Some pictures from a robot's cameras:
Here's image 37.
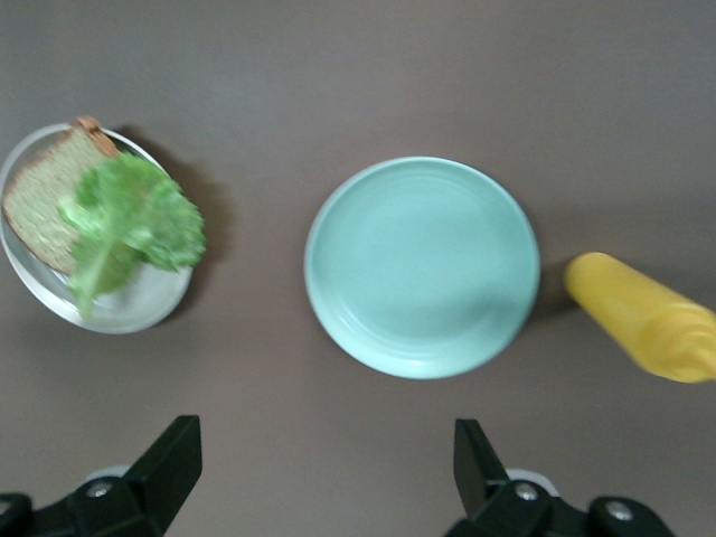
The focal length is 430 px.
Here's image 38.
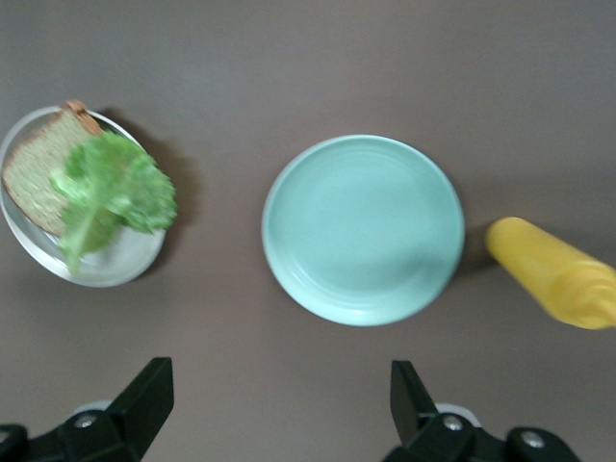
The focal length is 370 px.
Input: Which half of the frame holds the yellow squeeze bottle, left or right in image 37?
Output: Right.
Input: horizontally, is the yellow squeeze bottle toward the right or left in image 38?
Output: Right.
